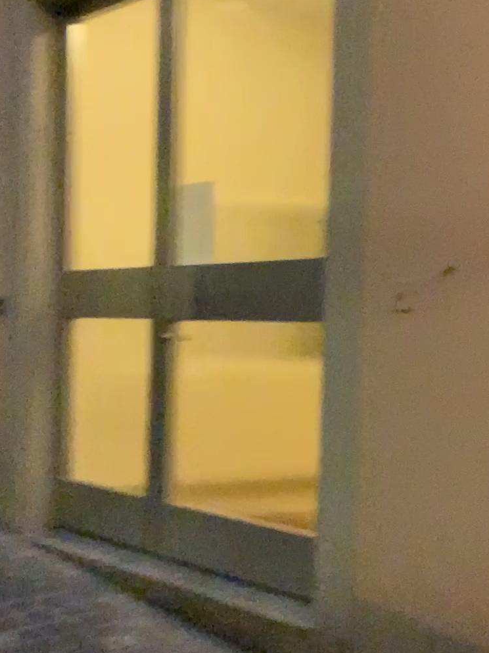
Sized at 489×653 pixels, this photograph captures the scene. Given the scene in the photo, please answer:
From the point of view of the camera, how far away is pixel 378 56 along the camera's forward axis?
287cm

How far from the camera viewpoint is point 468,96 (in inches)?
104

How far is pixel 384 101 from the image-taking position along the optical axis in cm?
286

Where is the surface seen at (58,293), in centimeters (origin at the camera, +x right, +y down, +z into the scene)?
(-79, -14, 456)

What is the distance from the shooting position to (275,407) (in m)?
3.53

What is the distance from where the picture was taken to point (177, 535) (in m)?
3.88

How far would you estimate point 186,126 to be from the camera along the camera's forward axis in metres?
3.98

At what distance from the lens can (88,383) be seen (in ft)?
15.6

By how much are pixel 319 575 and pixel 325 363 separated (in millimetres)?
586

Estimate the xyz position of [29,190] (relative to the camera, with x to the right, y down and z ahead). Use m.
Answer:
(-0.89, -0.56, 4.47)

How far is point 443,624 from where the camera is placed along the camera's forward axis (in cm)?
264

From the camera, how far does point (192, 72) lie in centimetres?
398

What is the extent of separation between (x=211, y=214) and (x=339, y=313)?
1.11 m

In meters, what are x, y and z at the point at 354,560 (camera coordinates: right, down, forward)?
(0.30, 0.64, 2.84)
